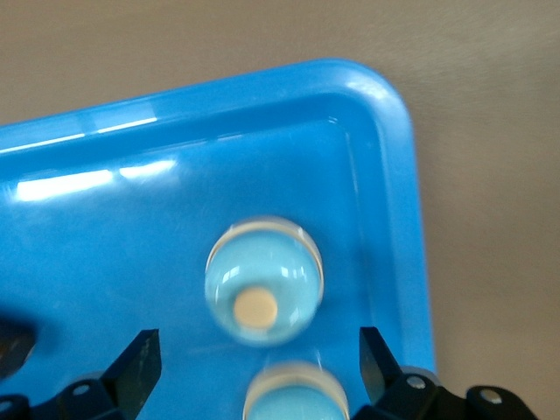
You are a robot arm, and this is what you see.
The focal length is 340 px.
Input: Report the depth value at the point at 365,246. Answer in a sentence.
Output: In this image, the depth of the point at 365,246 is roughly 18.6 centimetres.
Input: What's the spatial distance between the point at 247,153 and the point at 306,403? Answer in a sentence.
Output: The estimated distance from the point at 306,403 to the point at 247,153 is 14.0 centimetres.
Input: Given the point at 406,276 and the point at 68,199, return the one farther from the camera. Answer in a sentence.
Output: Checking the point at 406,276 against the point at 68,199, the farther from the camera turns out to be the point at 68,199.
Input: How far back from the lens is the point at 547,252? Answer in a sentence.
Output: The camera is separated from the point at 547,252 by 18.4 centimetres.
Input: Q: distance between the point at 365,246 and the point at 547,252? Answer in a sentence.
Output: Taking depth into account, the point at 365,246 and the point at 547,252 are 10.0 centimetres apart.
